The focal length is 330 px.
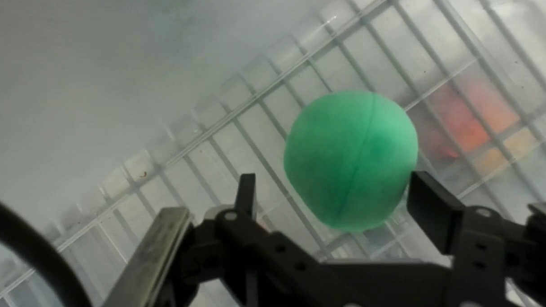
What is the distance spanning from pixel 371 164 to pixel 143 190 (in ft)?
0.502

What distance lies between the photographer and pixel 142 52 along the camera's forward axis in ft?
0.730

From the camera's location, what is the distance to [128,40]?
0.224 meters

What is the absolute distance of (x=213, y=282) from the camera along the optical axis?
0.221m

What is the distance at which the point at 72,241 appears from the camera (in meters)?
0.231

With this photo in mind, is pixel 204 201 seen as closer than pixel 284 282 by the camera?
No

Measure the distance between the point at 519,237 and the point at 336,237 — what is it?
0.111m

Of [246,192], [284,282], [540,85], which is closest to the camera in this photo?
[284,282]

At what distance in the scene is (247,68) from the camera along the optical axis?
214mm

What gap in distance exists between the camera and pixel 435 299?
0.266 ft

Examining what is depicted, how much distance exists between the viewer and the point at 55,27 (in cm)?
22.9

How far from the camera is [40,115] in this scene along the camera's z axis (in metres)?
0.232

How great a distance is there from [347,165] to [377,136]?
0.065ft

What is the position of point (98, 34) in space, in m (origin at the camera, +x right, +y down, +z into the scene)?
(-0.119, -0.081, 0.226)

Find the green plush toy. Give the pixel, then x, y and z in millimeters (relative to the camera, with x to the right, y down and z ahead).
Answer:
(351, 160), at (37, 3, 155)

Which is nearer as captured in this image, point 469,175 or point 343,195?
point 343,195

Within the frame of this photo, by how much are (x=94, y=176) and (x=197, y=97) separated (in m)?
0.091

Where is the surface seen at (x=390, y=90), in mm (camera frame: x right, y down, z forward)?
(73, -39, 203)
